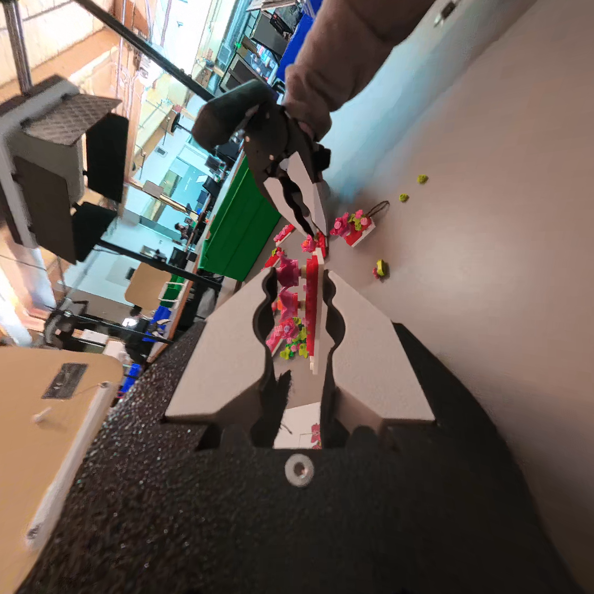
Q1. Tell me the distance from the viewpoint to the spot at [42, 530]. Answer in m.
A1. 0.301m

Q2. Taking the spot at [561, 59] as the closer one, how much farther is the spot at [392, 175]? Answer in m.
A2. 0.102m

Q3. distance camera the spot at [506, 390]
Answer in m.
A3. 0.121m

